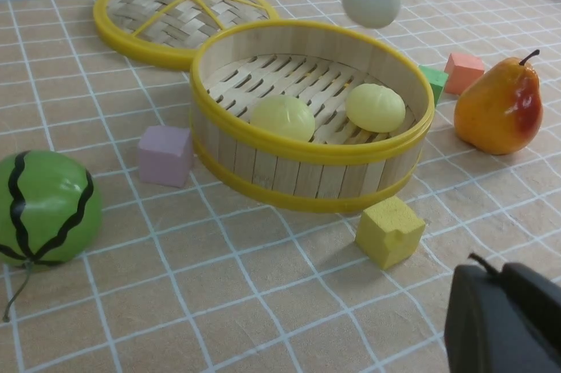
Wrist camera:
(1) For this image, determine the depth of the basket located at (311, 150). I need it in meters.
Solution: 0.392 m
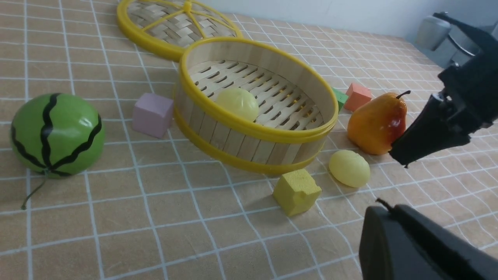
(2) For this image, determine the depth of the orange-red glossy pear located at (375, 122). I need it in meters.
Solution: 0.500 m
